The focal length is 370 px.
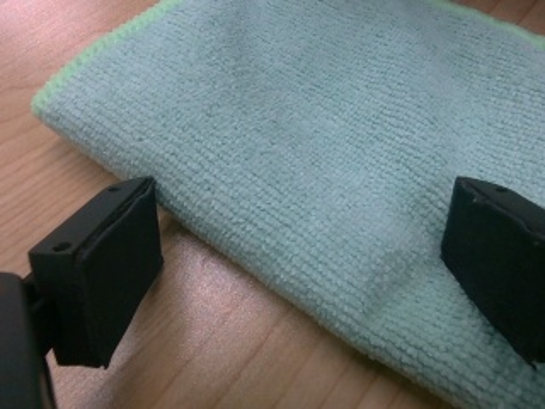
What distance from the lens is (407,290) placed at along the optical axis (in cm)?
8.2

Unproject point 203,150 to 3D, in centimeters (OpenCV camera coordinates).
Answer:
(-1.7, -1.3, 9.0)

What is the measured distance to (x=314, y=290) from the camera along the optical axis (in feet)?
0.264

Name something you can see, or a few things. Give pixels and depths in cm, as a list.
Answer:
- cloth (344, 128): 10.1 cm

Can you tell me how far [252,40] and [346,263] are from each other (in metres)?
0.072

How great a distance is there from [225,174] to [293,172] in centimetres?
1.7

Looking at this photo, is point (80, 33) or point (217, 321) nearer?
point (217, 321)

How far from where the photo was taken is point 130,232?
7.3cm

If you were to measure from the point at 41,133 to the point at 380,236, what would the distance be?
107 millimetres

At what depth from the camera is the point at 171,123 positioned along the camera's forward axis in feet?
0.301

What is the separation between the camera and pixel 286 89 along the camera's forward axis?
0.342ft

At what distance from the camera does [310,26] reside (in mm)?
118

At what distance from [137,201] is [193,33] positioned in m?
0.055

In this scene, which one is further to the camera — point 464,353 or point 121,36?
point 121,36

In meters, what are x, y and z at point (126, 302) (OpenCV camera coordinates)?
(-0.029, 0.019, 0.073)

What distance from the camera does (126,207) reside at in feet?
0.244

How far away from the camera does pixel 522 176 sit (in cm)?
9.7
